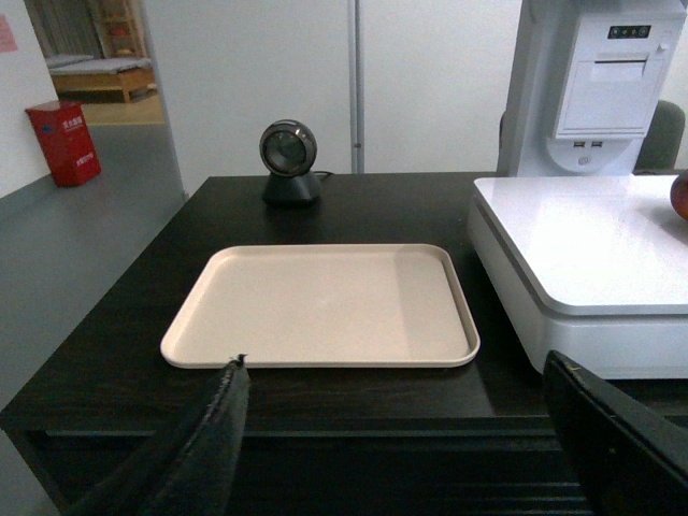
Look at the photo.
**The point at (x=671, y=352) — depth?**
345 millimeters.

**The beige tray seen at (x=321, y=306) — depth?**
483 millimeters.

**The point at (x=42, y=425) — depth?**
367 millimeters.

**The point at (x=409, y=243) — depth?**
601 millimeters.

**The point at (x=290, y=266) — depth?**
563 millimeters.

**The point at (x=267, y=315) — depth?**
473 millimeters.

